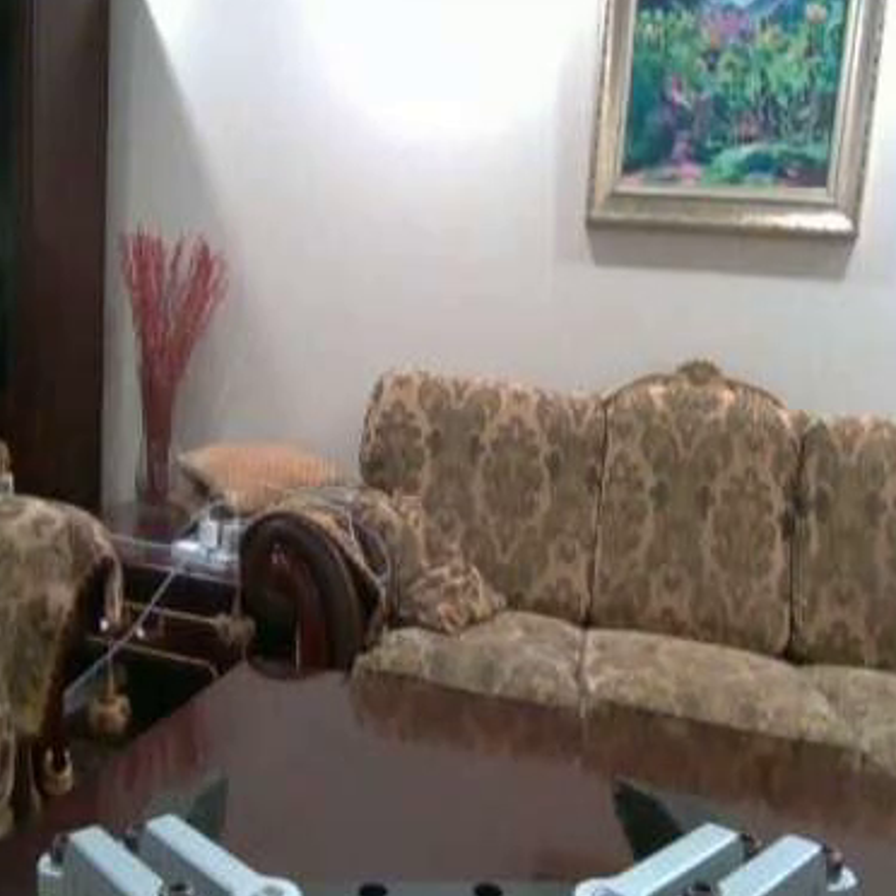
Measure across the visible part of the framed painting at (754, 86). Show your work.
Actual size ≈ 78.9 cm
Edge pixels: (601, 77), (872, 93)
Size in the image = sqrt((872 - 601)^2 + (93 - 77)^2) = 271 px
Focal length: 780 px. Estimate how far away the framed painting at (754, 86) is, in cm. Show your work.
Depth = focal length * actual size / size in the image = 780 * 78.9 / 271 = 227.1 cm
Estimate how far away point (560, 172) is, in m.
2.604
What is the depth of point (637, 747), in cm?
129.6
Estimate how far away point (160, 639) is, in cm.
220.5
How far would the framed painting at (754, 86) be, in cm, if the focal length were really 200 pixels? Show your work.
Depth = focal length * actual size / size in the image = 200 * 78.9 / 271 = 58.2 cm
